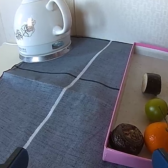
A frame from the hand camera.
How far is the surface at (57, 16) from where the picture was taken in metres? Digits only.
0.315
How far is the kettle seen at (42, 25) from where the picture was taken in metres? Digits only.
0.313
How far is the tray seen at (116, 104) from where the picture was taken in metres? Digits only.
0.184
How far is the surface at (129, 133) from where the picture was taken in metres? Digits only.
0.149
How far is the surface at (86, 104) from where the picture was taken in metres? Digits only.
0.219
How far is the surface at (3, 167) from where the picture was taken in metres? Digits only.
0.069
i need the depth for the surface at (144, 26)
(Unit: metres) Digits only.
0.361
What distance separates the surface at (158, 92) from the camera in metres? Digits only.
0.220
